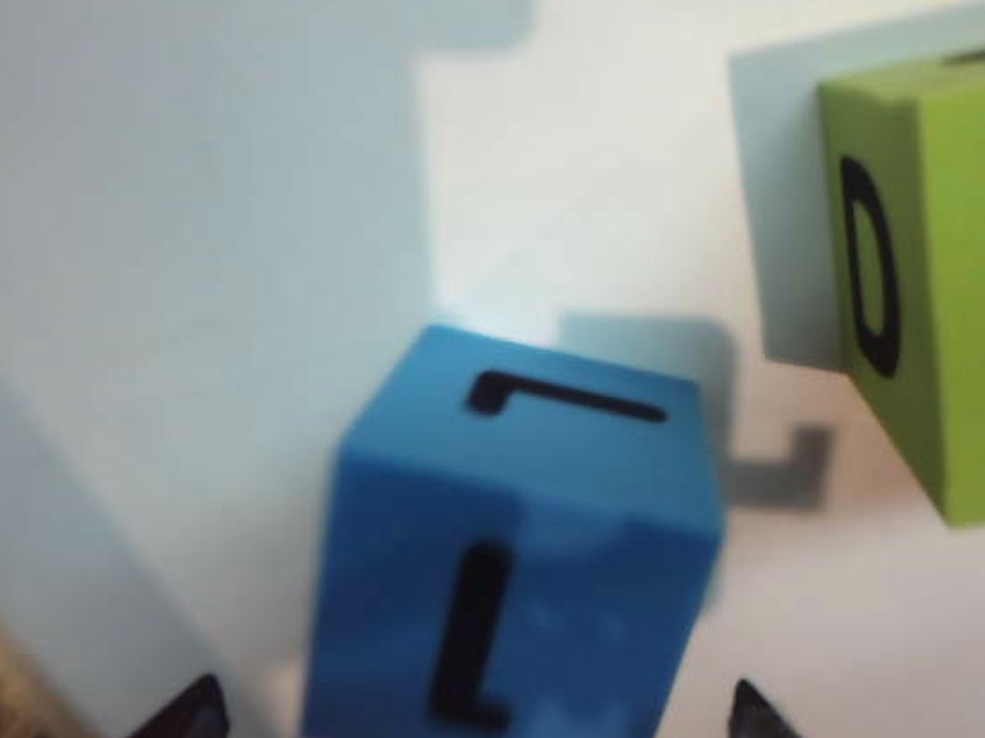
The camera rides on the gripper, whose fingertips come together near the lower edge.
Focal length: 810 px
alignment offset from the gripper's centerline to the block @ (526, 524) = 0.2 in to the right, then 0.5 in up
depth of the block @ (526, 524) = 4.2 in
